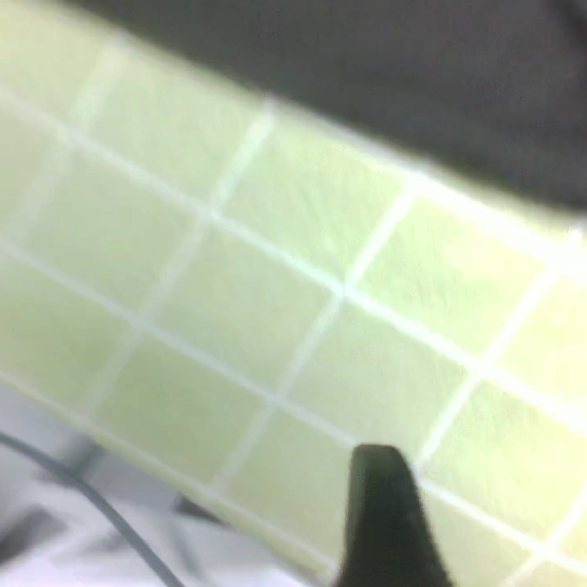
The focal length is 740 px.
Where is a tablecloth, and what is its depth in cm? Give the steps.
Pixel: (196, 285)
Edges: (151, 471), (277, 102)
Span in the image = √((277 − 151)² + (471 − 102)²) = 390 px
Real span ≈ 12.5 cm
Depth = focal length × real span / span in the image = 740 × 12.5 / 390 = 23.7 cm
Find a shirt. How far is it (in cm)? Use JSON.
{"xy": [443, 99], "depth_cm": 22.1}
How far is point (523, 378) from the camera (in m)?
0.234
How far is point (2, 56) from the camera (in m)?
0.227
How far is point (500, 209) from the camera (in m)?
0.226
